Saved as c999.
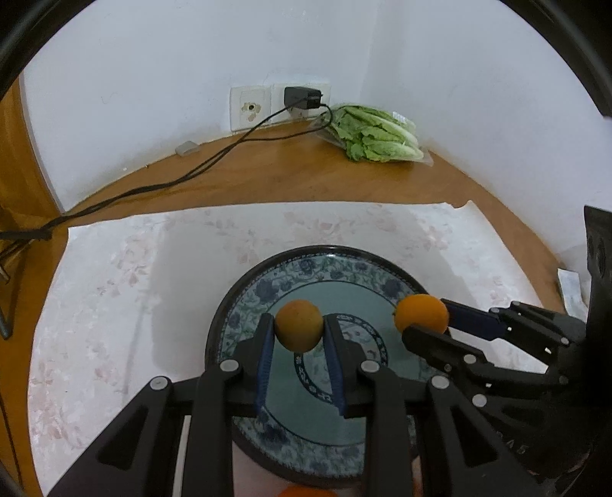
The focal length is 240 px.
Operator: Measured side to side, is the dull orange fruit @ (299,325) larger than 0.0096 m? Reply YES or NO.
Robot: YES
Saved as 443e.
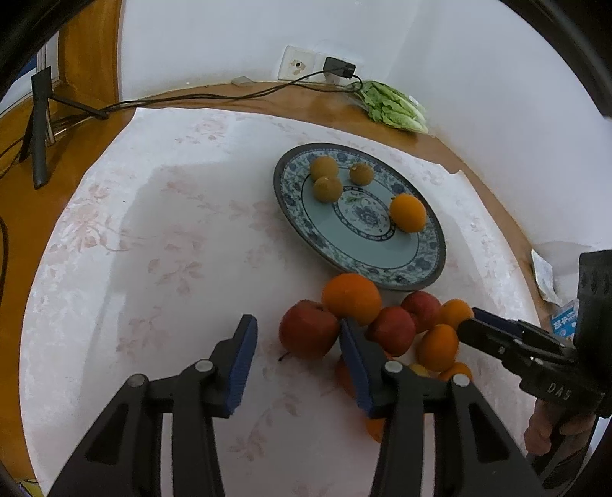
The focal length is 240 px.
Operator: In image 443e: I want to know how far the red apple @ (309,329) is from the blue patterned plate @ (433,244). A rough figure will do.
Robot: 0.16 m
